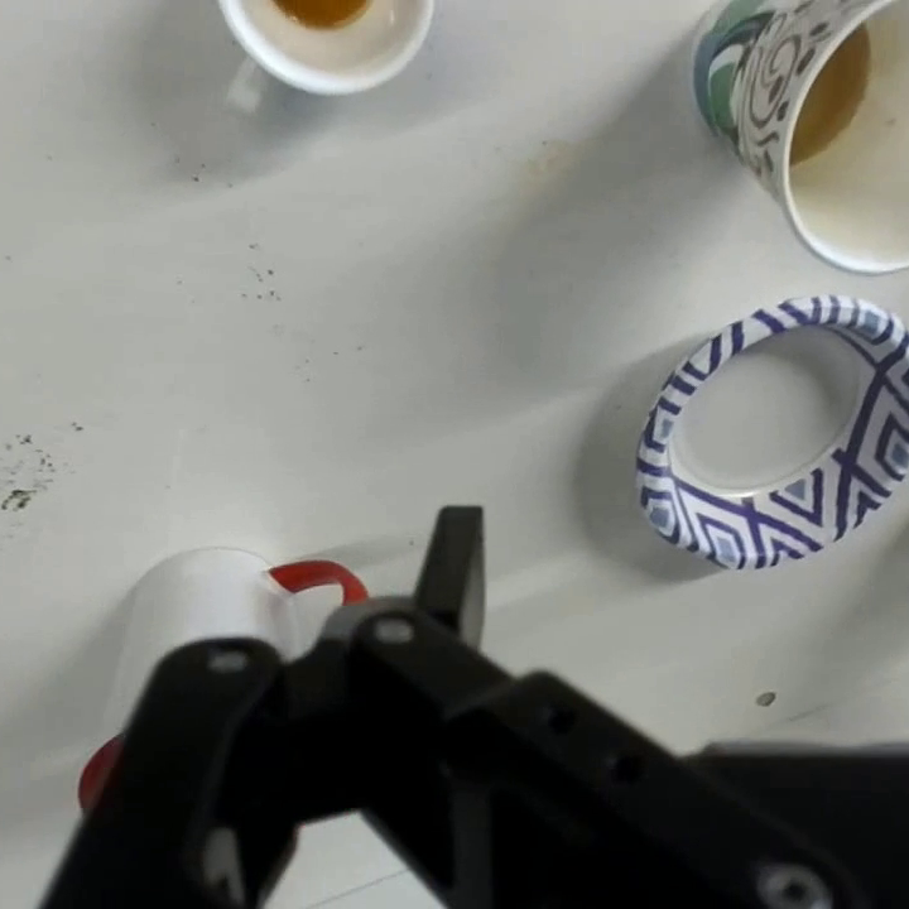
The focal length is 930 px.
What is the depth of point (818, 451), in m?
0.49
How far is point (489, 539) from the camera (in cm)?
47.5
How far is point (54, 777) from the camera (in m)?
0.49
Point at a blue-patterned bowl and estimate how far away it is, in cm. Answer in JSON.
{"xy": [883, 442], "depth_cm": 47.2}
